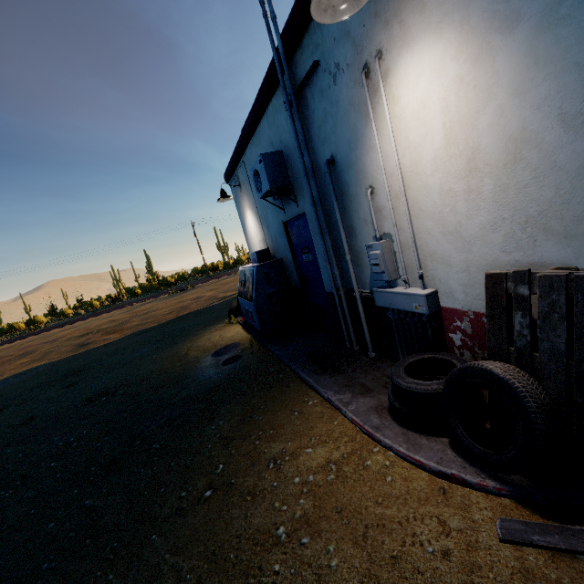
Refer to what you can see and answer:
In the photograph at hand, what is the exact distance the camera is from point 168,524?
2414mm

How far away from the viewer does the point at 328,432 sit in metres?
2.83

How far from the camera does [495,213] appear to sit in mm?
2031

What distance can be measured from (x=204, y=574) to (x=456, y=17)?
3954 mm

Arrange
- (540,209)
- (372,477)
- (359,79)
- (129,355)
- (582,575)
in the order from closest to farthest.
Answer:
(582,575) → (540,209) → (372,477) → (359,79) → (129,355)

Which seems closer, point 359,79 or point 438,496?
point 438,496

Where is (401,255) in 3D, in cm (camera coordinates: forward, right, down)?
(295, 110, -36)

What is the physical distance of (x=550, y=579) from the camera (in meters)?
1.38

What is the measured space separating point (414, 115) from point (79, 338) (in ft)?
67.4

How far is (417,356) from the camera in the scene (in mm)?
2826

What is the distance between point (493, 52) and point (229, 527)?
363 centimetres

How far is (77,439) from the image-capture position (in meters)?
4.55

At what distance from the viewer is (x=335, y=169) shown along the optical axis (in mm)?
3613

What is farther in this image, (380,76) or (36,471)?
(36,471)

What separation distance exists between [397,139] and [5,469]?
6.80 metres

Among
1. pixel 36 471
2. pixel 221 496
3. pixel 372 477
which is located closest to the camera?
pixel 372 477

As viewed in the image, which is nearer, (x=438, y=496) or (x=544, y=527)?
(x=544, y=527)

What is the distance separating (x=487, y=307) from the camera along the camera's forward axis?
2.11 m

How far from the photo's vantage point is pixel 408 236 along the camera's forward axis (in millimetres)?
2848

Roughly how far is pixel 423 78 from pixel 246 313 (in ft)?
20.3

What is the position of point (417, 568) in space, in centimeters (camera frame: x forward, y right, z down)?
(155, 67, 147)

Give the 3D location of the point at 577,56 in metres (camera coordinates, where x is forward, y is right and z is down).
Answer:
(1.45, 1.41, -1.17)

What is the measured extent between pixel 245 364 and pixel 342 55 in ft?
15.0
